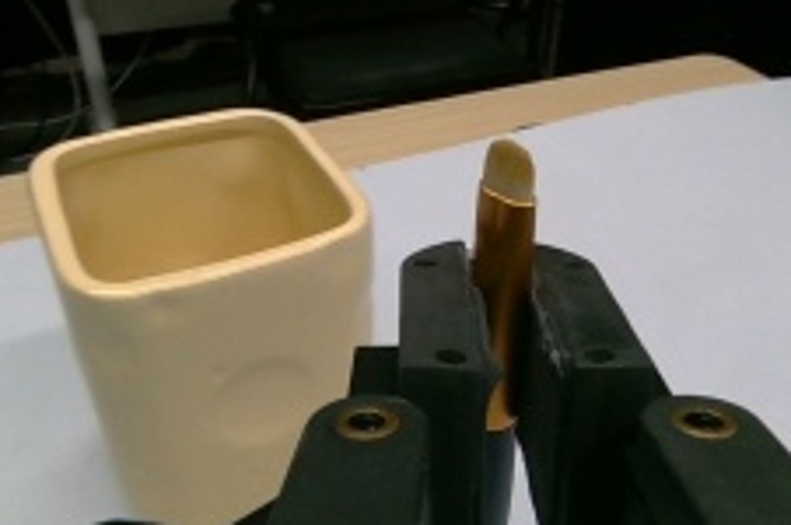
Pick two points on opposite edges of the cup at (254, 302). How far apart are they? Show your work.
True span ≈ 8.0 cm
Endpoints: (77, 356), (372, 267)
Apparent span = sqrt((372 - 77)^2 + (356 - 267)^2) = 308 px
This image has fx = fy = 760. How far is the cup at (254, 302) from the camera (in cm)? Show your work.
Depth = focal length * true span / apparent span = 760 * 8.0 / 308 = 19.7 cm
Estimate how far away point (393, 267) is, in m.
0.376
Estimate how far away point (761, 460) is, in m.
0.068
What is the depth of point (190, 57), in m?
2.079
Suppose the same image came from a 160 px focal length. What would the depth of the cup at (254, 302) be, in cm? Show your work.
Depth = focal length * true span / apparent span = 160 * 8.0 / 308 = 4.2 cm
